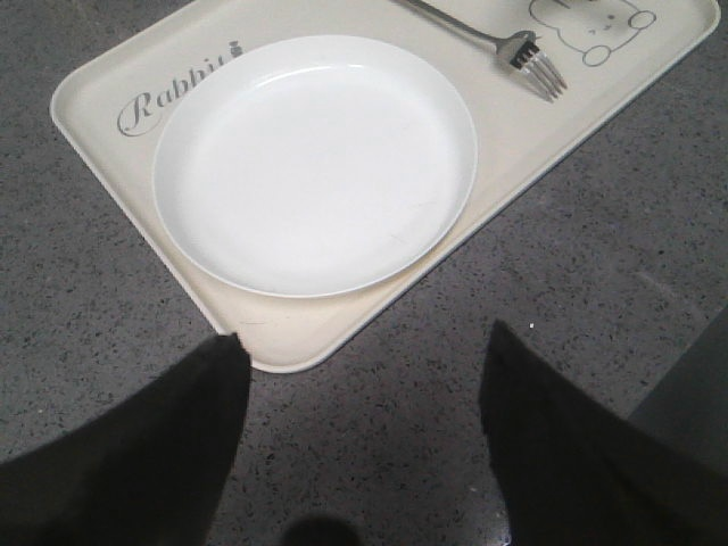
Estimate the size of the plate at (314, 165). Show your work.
Actual size ≈ 18.4 cm
Edges: (154, 166), (476, 166)
Size in the image = 476 - 154 = 322 px
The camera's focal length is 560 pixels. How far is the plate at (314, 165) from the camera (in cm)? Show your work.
Distance from the camera = focal length · actual size / size in the image = 560 · 18.4 / 322 = 32.0 cm
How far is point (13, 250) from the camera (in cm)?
32.6
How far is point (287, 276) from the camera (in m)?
0.298
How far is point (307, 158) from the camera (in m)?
0.338
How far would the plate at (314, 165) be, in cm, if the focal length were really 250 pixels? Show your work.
Distance from the camera = focal length · actual size / size in the image = 250 · 18.4 / 322 = 14.3 cm
